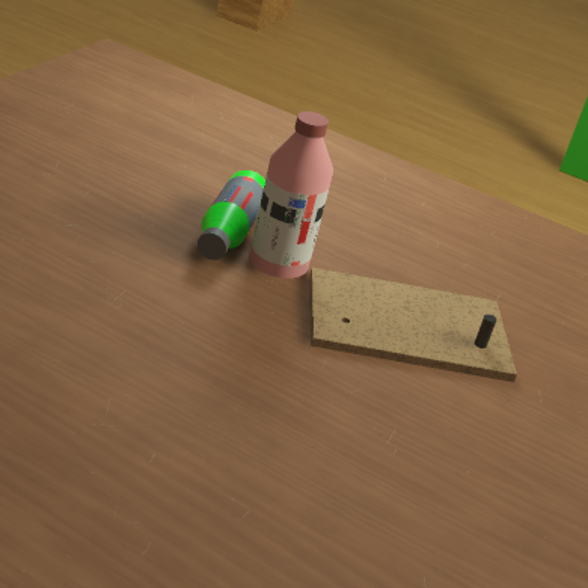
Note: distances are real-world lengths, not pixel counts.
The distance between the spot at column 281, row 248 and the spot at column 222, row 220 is 6cm.
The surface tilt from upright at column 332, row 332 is 89 deg.
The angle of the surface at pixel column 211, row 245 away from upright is 0 deg.
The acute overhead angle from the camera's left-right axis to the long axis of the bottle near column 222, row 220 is 76 deg.
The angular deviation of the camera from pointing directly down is 57 deg.
